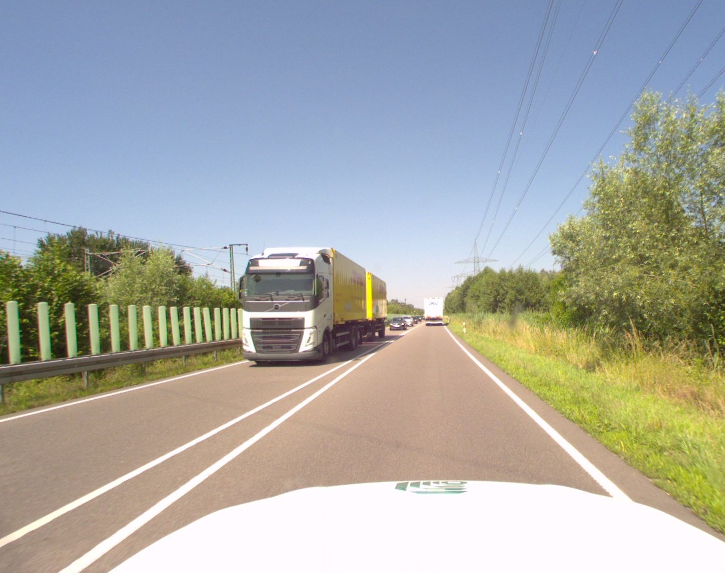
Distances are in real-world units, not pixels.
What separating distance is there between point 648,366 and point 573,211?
10831 millimetres

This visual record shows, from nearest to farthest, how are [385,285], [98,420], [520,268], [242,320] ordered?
[98,420]
[242,320]
[385,285]
[520,268]

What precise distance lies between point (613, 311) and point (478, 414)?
16.7 feet

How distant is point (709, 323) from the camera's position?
8.65 metres

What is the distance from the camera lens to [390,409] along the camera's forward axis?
704cm

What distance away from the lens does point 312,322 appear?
15091mm

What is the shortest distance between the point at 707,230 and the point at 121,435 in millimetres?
15045

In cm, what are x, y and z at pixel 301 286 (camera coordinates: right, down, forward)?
(-218, 4, 1741)

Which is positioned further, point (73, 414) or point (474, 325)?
point (474, 325)

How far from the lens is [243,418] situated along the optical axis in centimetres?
707

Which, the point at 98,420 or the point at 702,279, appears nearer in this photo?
the point at 98,420

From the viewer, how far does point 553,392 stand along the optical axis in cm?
764

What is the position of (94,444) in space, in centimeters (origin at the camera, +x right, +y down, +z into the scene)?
(-328, 196, 596)

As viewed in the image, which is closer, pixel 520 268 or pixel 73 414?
pixel 73 414

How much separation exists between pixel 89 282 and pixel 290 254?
6306mm

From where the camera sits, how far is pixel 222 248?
40.9 meters

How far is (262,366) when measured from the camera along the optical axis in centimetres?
1477

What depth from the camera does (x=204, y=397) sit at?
359 inches

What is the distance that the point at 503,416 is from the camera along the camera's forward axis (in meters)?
6.19

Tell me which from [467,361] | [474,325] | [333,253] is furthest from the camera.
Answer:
[474,325]

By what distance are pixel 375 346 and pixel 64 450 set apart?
1731cm

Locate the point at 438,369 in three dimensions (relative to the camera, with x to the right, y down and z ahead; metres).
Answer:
(2.17, 2.30, 12.13)

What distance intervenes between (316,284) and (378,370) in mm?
5290
